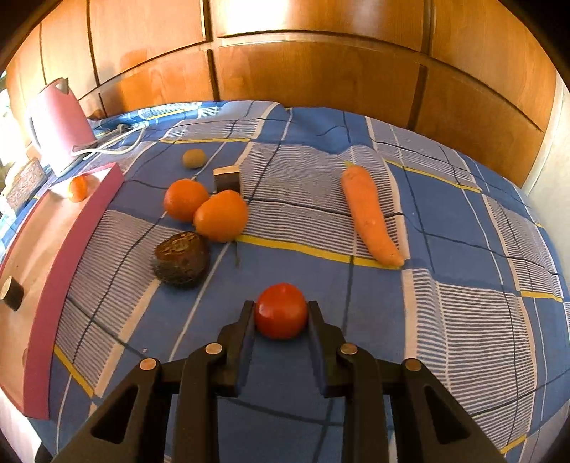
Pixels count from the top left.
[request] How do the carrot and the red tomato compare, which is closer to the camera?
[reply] The red tomato.
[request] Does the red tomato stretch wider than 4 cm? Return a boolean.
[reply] False
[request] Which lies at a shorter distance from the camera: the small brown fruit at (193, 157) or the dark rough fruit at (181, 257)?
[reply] The dark rough fruit.
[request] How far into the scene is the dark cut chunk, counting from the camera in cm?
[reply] 17.5 cm.
